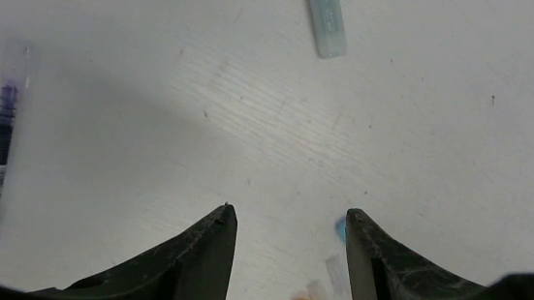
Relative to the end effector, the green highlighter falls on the right.
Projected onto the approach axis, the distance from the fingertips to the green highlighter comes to 20 cm.
